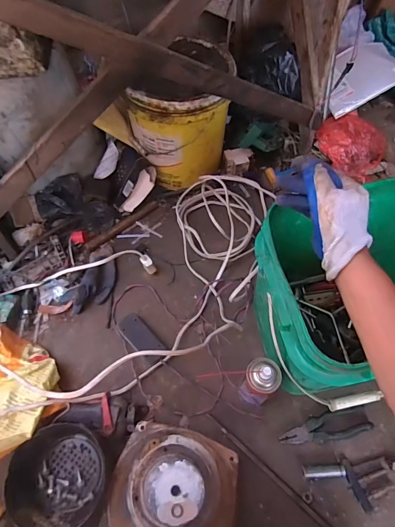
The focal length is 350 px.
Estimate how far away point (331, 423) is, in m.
0.705
